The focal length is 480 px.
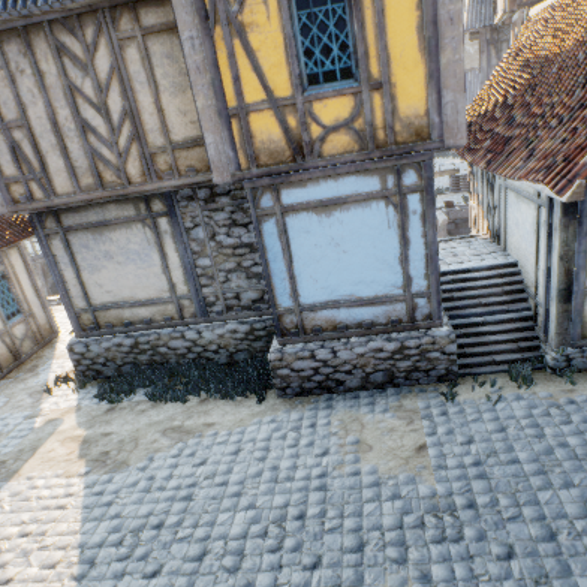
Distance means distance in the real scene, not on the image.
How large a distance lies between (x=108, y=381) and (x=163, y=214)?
387 centimetres

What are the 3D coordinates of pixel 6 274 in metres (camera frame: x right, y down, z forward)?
(-7.54, -0.44, 13.11)

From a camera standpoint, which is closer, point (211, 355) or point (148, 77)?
point (148, 77)

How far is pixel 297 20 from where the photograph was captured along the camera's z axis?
23.5 ft

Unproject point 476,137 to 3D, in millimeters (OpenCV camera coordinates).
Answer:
(4302, -3616, 11258)

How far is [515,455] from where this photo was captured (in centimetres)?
646

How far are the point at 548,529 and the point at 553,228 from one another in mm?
4659

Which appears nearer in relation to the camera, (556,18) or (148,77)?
(148,77)

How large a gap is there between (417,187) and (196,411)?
18.7ft

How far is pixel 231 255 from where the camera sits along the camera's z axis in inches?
397

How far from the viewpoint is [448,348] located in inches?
325

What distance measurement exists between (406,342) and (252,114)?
4.53 m

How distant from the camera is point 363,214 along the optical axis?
312 inches

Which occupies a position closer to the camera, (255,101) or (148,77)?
(255,101)

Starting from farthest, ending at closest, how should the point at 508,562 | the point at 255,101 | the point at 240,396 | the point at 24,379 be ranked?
the point at 24,379 > the point at 240,396 > the point at 255,101 > the point at 508,562

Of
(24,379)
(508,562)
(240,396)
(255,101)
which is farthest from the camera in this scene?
(24,379)

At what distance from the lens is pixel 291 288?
28.0 feet

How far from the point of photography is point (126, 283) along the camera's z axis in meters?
10.6

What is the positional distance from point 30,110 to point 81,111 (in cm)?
93

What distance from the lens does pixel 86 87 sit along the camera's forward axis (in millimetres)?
8718

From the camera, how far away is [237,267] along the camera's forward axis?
33.4 ft

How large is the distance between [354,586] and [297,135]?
20.7ft

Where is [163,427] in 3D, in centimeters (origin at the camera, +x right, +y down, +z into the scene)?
(-238, 250, 884)
